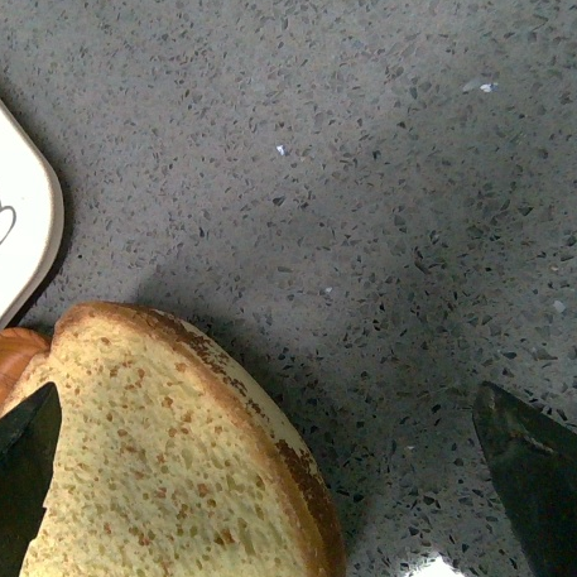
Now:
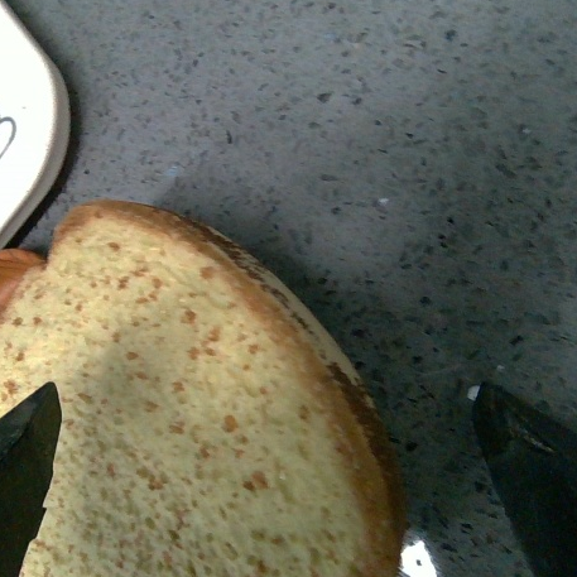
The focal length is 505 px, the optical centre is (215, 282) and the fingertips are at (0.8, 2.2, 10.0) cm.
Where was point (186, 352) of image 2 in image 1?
[166, 431]
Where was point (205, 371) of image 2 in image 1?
[181, 447]
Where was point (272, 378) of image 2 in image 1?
[233, 453]
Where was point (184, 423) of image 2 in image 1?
[166, 489]
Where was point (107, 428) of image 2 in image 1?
[104, 493]
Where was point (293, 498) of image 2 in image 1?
[253, 550]
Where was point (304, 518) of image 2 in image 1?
[262, 567]
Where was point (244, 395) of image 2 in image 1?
[212, 467]
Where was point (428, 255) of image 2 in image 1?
[365, 337]
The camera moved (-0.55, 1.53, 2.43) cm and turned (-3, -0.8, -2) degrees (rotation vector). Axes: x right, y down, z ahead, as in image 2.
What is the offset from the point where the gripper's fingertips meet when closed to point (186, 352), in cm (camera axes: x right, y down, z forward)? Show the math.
In image 1: (166, 431)
Lens distortion: small
Without the rotation = (166, 431) rotated by (3, 0.8, 2) degrees = (169, 401)
Disparity in y = 401 - 352 = 49 px
Pixels from centre = 401 - 282 = 119 px
Depth = (focal length × move down - pixels from centre × move ahead) / disparity = (505 × 1.53 - 119 × 2.43) / 49 = (772.65 - 289.17) / 49 = 483.48 / 49 = 9.9 cm
Right of the camera = (x - centre x) × depth / focal length = (186 - 215) × 9.9 / 505 = -0.6 cm
Down from the camera = (y - centre y) × depth / focal length = (352 - 282) × 9.9 / 505 = 1.4 cm
Offset = (right, down, depth) - fingertips = (-0.6, 1.4, 9.9) - (0.8, 2.2, 10.0) = (-1.4, -0.8, -0.1) cm
Between the fingers? yes
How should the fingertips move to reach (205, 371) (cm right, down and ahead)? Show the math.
In image 1: (181, 447)
Lens distortion: small
Without the rotation = (181, 447) rotated by (3, 0.8, 2) degrees = (183, 417)
Disparity in y = 417 - 371 = 46 px
Pixels from centre = 417 - 282 = 135 px
Depth = (focal length × move down - pixels from centre × move ahead) / disparity = (505 × 1.53 - 135 × 2.43) / 46 = (772.65 - 328.05) / 46 = 444.6 / 46 = 9.7 cm
Right of the camera = (x - centre x) × depth / focal length = (205 - 215) × 9.7 / 505 = -0.2 cm
Down from the camera = (y - centre y) × depth / focal length = (371 - 282) × 9.7 / 505 = 1.7 cm
Offset = (right, down, depth) - fingertips = (-0.2, 1.7, 9.7) - (0.8, 2.2, 10.0) = (-1.0, -0.5, -0.3) cm
Between the fingers? yes
